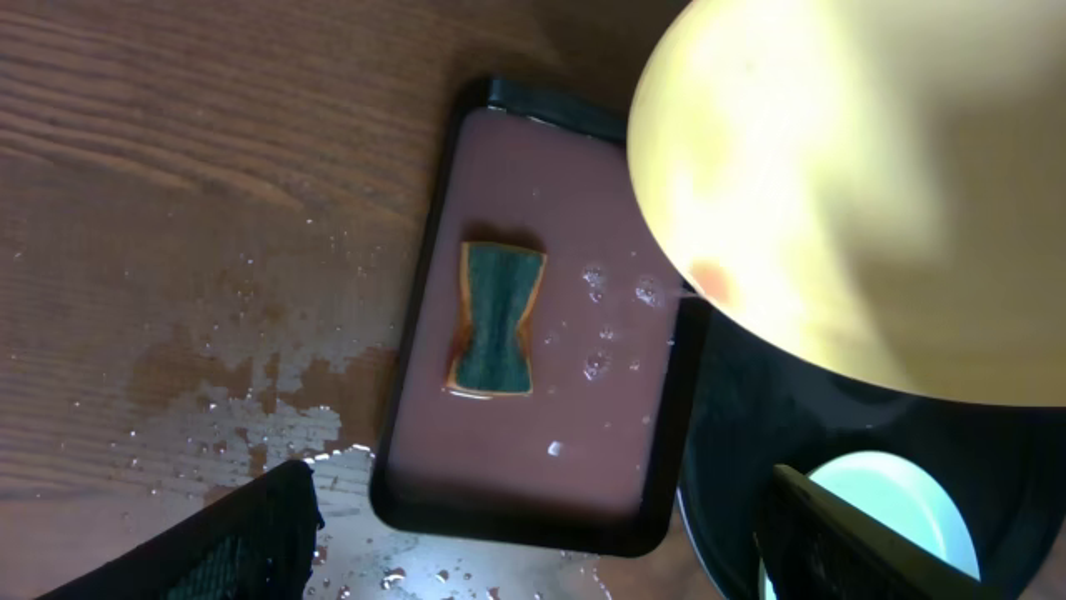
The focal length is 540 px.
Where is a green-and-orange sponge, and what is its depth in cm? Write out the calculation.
Position in the image: (497, 317)
Opposite edges: (487, 395), (503, 244)
Size in the image = √((503 − 487)² + (395 − 244)²) = 152 px
Physical size ≈ 9.2 cm
Depth = focal length × physical size / size in the image = 540 × 9.2 / 152 = 32.7 cm
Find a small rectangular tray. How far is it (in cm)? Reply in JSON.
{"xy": [550, 435], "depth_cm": 36.2}
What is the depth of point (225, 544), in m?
0.070
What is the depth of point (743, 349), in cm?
39.0
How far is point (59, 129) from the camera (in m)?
0.305
